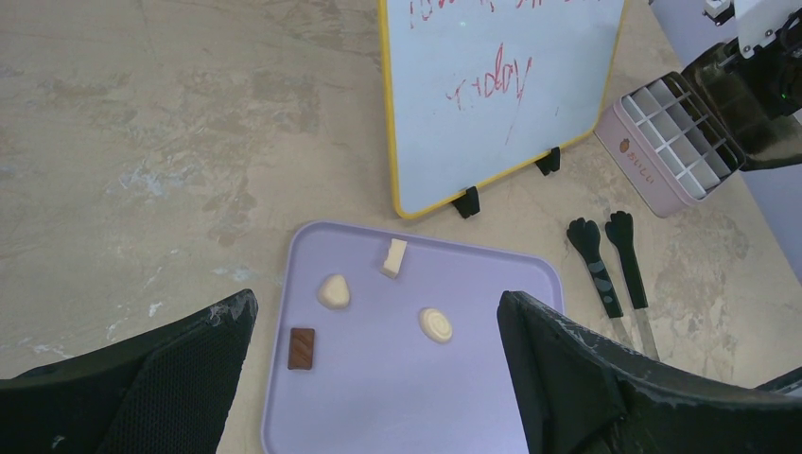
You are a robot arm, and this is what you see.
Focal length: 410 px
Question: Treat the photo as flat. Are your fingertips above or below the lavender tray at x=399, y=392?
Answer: above

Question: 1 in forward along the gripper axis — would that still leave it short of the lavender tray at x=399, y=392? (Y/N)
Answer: Y

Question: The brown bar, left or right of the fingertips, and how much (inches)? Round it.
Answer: left 3 in

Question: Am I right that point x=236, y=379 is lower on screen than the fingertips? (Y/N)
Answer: Y

